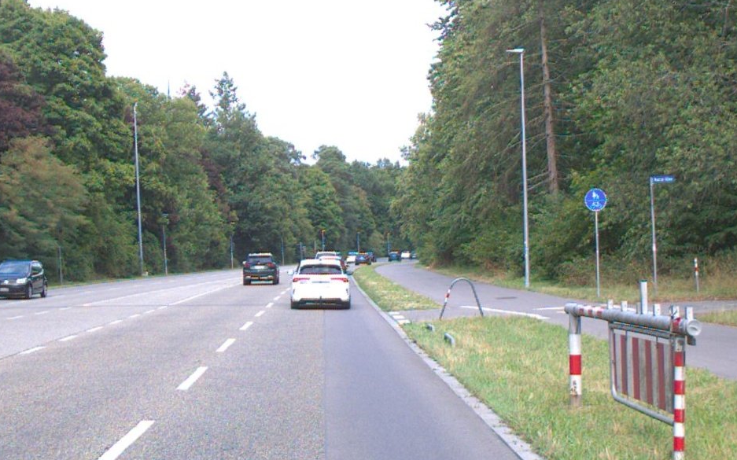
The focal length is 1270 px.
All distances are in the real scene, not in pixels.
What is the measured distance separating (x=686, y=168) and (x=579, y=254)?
33.7 feet

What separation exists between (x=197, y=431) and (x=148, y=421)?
784 mm

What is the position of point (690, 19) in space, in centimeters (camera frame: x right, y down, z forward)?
(1104, -686, 4399)

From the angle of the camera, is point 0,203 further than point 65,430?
Yes

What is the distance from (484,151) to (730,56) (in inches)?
1064

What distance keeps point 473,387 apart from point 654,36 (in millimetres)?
29570

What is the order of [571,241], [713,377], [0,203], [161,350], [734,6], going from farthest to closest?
1. [0,203]
2. [571,241]
3. [734,6]
4. [161,350]
5. [713,377]

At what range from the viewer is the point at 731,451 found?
10.3 m

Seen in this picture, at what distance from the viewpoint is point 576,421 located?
39.2 ft

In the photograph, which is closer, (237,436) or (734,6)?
(237,436)

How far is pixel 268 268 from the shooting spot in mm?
65935

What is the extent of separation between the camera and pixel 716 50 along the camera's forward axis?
39338 millimetres

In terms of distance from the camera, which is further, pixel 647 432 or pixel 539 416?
pixel 539 416

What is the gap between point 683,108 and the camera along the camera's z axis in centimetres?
3765

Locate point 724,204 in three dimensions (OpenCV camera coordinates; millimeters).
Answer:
(11117, -733, 40107)

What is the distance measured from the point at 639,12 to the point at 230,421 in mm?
35204

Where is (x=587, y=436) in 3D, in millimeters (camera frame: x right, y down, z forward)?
(1881, 1703, 10980)

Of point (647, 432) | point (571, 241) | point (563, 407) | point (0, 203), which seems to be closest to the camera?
point (647, 432)

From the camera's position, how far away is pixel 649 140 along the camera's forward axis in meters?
39.9

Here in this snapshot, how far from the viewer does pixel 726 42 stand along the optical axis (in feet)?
132

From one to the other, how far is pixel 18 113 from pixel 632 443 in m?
66.6

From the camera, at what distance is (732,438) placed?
438 inches

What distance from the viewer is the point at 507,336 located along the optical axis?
905 inches
